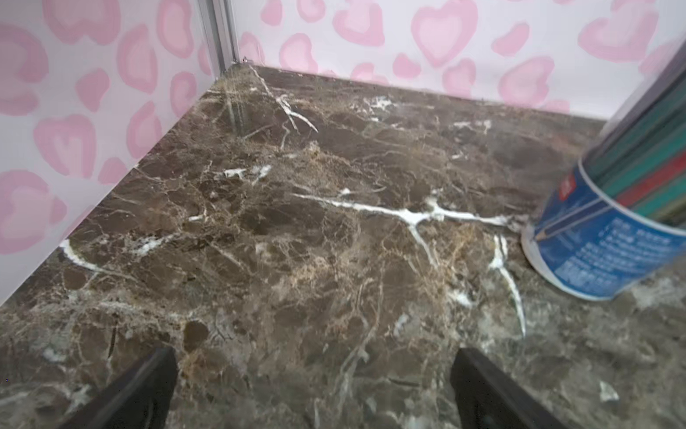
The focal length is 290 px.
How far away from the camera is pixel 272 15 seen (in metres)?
0.358

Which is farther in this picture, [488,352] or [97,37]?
[97,37]

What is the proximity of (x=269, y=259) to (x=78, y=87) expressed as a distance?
23.1 cm

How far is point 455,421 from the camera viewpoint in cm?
17.0

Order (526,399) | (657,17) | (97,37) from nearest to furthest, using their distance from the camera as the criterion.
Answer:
1. (526,399)
2. (97,37)
3. (657,17)

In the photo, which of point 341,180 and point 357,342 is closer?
point 357,342

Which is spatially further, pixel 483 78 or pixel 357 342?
pixel 483 78

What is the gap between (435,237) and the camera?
24.0 centimetres

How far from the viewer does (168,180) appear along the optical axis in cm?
25.2

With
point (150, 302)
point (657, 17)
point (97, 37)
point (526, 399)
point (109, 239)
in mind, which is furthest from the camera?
point (657, 17)

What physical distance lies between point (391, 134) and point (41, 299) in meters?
0.315

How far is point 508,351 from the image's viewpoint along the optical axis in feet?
0.637

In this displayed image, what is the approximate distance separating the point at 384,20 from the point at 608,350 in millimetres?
344

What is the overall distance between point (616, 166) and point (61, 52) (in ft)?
1.303

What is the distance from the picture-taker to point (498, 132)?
0.331 meters

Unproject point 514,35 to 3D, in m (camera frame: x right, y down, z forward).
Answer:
(0.187, -0.185, 0.335)

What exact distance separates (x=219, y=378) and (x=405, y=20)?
0.375m

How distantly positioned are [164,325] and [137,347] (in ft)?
0.056

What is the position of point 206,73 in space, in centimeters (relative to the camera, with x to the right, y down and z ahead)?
(-19.4, -18.7, 38.9)

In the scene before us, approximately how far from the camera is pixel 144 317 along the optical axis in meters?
0.181

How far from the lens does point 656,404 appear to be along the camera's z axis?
0.187 m

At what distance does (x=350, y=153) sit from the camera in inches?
11.50

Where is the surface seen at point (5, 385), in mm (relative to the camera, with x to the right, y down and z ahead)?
(-189, 90, 151)
